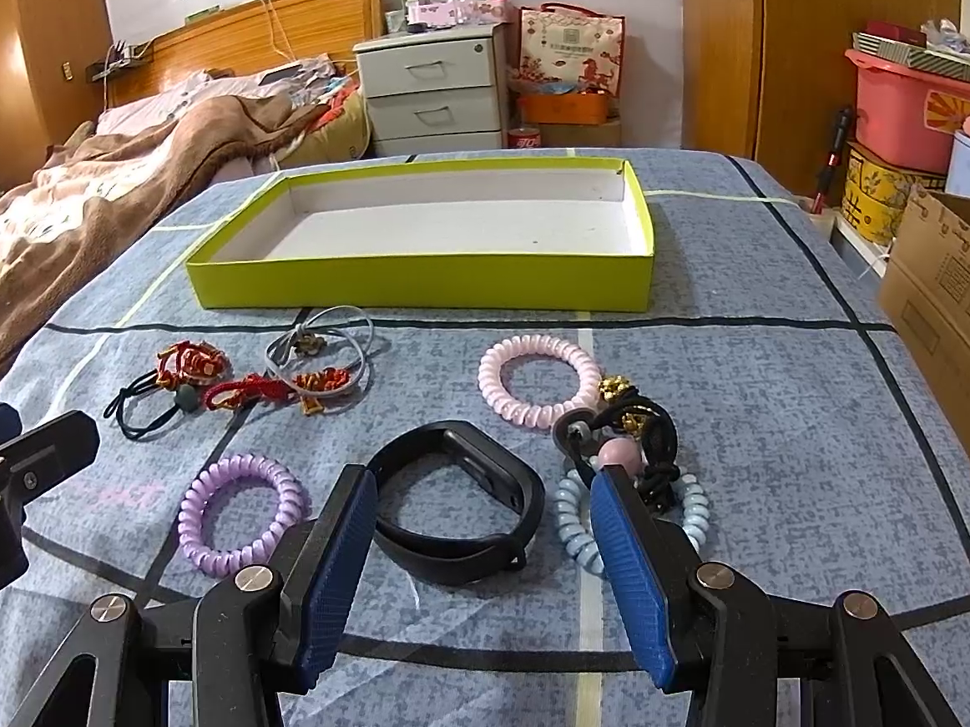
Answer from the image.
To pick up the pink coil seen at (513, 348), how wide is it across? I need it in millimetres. ~49 mm
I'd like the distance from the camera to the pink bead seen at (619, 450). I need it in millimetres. ~163 mm
